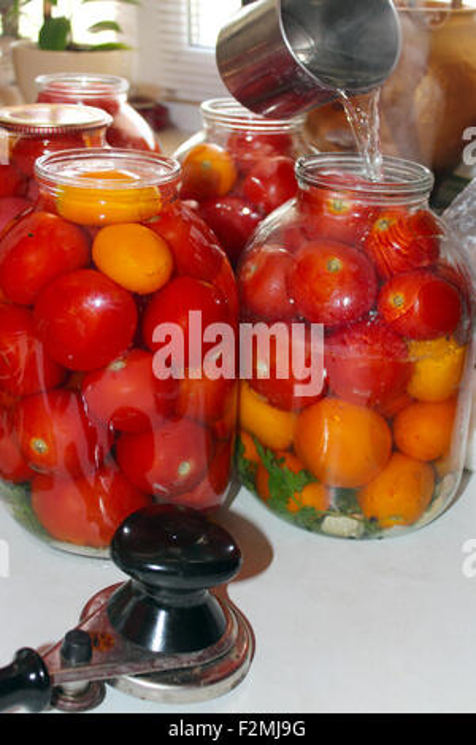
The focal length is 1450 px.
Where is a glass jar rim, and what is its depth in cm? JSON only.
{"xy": [107, 162], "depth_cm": 91.9}
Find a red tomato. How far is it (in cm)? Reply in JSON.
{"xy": [86, 506], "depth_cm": 88.8}
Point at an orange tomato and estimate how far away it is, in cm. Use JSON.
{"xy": [108, 200], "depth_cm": 85.9}
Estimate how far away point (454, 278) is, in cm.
92.1
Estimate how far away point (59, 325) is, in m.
0.848
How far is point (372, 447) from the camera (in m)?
0.907
